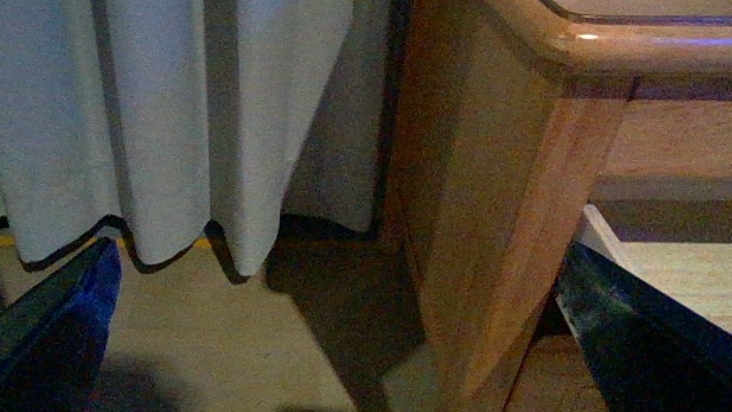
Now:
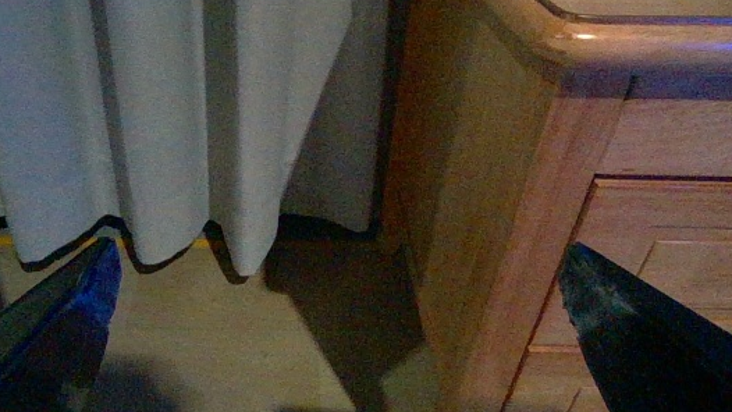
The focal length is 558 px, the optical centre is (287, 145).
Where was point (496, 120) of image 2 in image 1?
[498, 120]
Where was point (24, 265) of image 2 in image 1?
[25, 265]
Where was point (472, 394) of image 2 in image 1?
[474, 395]
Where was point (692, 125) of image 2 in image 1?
[695, 126]
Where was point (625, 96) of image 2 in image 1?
[628, 97]
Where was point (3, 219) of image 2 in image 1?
[5, 218]
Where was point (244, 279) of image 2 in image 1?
[245, 278]
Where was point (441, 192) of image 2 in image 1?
[443, 192]
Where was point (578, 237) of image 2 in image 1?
[579, 237]
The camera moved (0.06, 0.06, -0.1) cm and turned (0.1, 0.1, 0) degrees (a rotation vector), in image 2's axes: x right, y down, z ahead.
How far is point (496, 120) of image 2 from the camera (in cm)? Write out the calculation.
Match in image 1: (498, 120)
Lens distortion: small
Without the rotation = (498, 120) rotated by (-0.1, -0.1, 0) degrees = (497, 121)
Disparity in x = 497 − 496 = 1 px, too small to triangulate
Depth by eye ≈ 36.8 cm
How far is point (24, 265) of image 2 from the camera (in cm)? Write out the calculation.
Match in image 1: (25, 265)
Lens distortion: small
Without the rotation = (25, 265) rotated by (-0.1, -0.1, 0) degrees = (24, 266)
Disparity in y = 266 − 265 = 1 px, too small to triangulate
Depth by eye ≈ 80.9 cm
